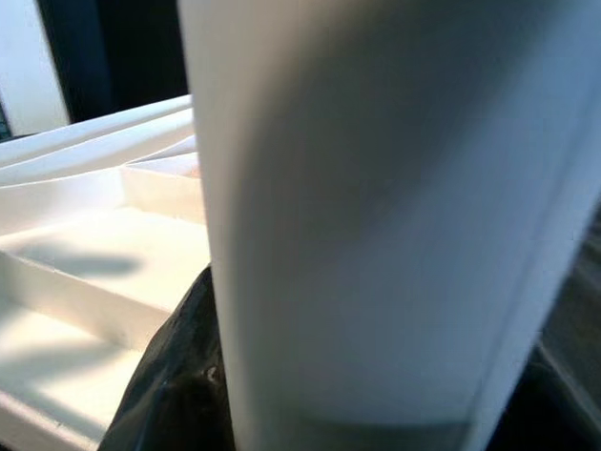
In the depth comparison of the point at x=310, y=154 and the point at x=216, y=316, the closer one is the point at x=310, y=154.
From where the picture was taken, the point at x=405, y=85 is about four centimetres away.
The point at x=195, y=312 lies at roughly seven centimetres from the camera.
